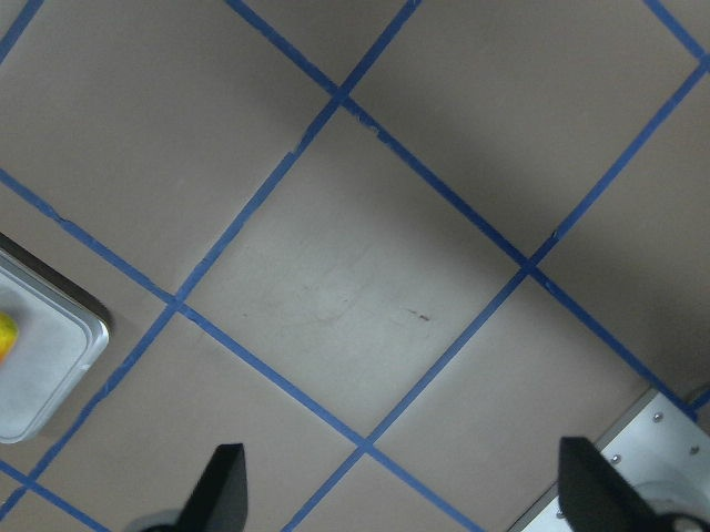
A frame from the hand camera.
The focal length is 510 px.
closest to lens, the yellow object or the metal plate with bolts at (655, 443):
yellow object
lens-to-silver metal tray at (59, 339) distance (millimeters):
441
